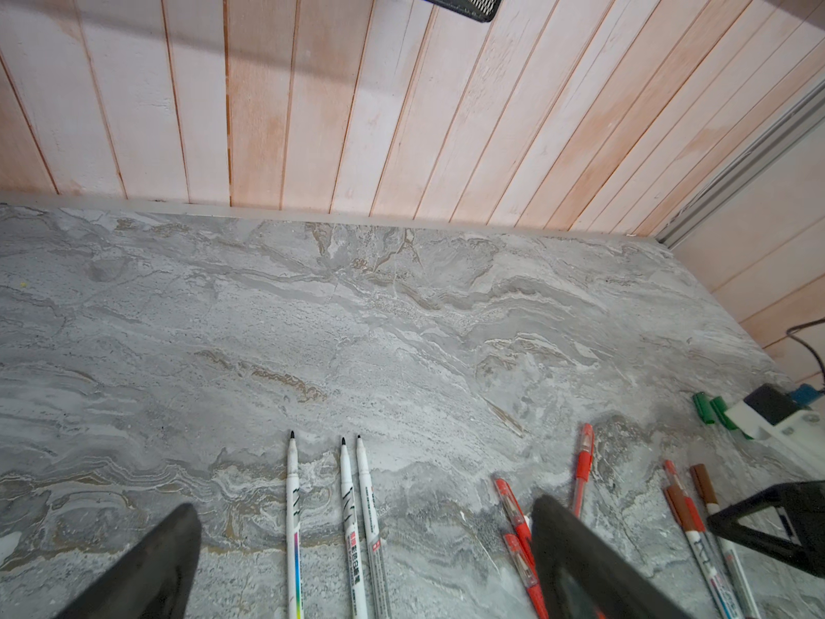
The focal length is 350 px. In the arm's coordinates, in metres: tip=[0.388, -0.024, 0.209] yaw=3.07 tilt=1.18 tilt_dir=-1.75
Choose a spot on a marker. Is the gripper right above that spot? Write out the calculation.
Marker: at (376, 544)
Going straight down, the gripper lands at: (298, 580)
Gap right in the picture ≈ 0.056 m
Gap up in the picture ≈ 0.021 m
Picture right, in the arm's axes = (cos(yaw), sin(yaw)) = (cos(3.07), sin(3.07)) = (-0.997, 0.072)
Picture up, in the arm's axes = (-sin(yaw), cos(yaw)) = (-0.072, -0.997)
Move = gap right · picture right + gap up · picture up = 0.056 · (-0.997, 0.072) + 0.021 · (-0.072, -0.997) = (-0.057, -0.017) m
Target = tip + move = (0.388, -0.024) + (-0.057, -0.017) = (0.331, -0.041) m
Distance to move = √((-0.057)² + (-0.017)²) = 0.059 m
Lined up (within 0.02 m)? 0.059 ≥ 0.02, so no
